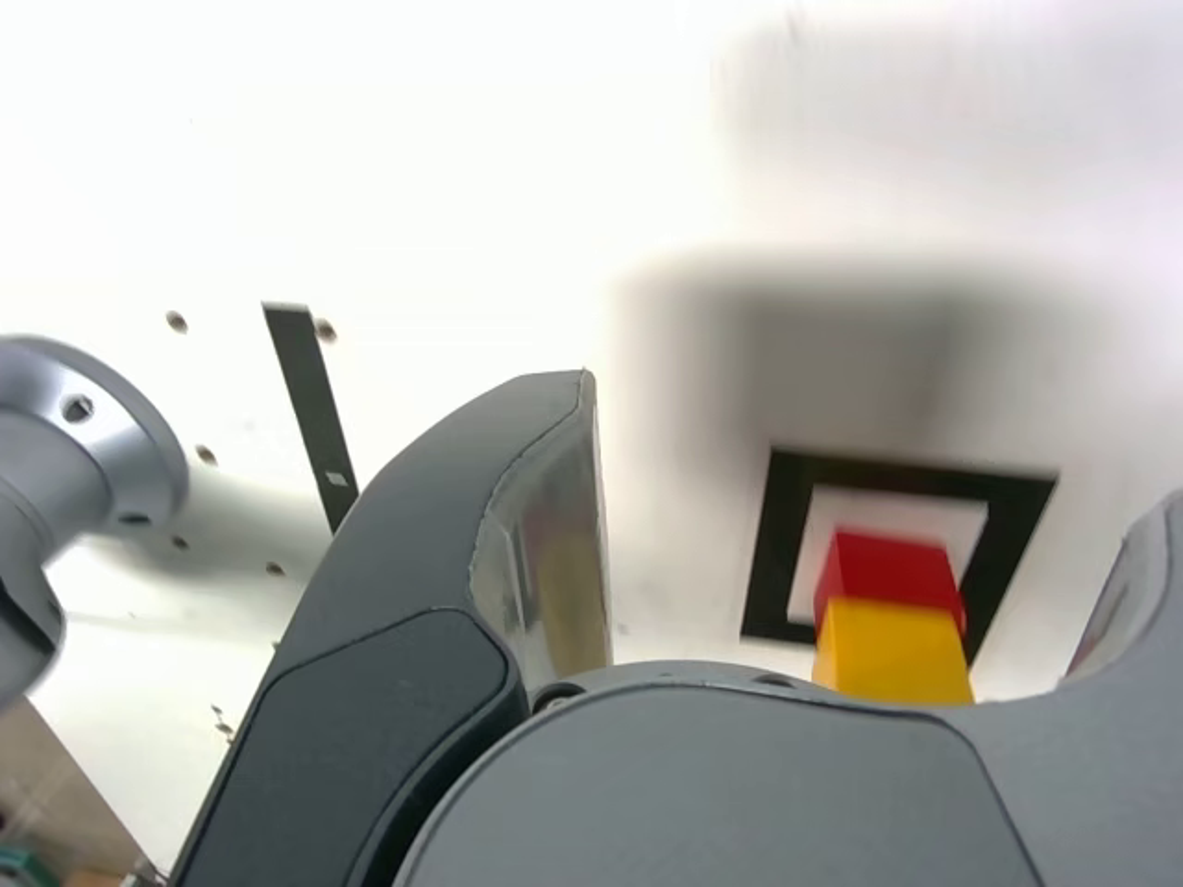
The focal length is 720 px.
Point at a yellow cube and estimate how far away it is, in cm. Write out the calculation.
Position in the image: (880, 651)
Edge pixels: (817, 642), (965, 662)
Size in pixels = √((965 − 817)² + (662 − 642)²) = 149 px
True size ≈ 4.7 cm
Depth = focal length × true size / size in pixels = 720 × 4.7 / 149 = 22.7 cm
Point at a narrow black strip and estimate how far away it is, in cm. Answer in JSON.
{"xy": [292, 331], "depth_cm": 27.3}
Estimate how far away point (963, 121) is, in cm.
19.0
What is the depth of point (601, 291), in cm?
23.9
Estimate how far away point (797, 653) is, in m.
0.320
